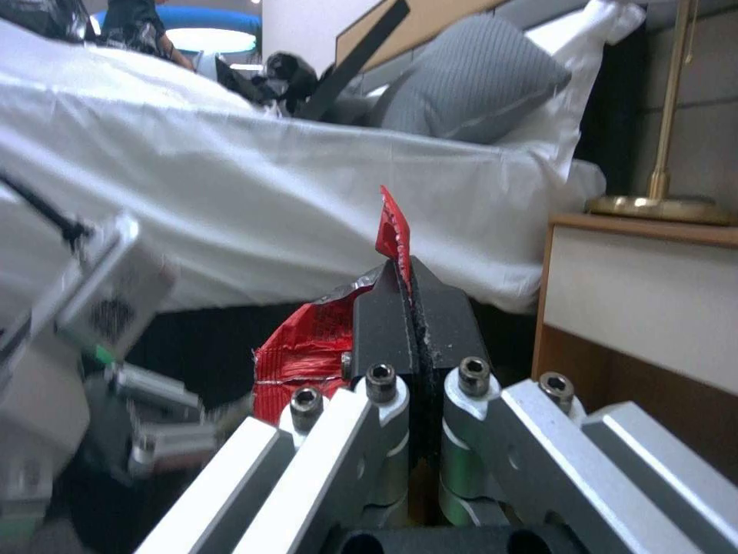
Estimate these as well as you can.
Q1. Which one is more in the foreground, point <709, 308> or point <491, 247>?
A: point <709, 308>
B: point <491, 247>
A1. A: point <709, 308>

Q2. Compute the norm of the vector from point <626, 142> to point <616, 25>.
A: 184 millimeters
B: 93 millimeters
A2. A: 184 millimeters

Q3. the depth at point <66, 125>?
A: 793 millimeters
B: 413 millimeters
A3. B: 413 millimeters

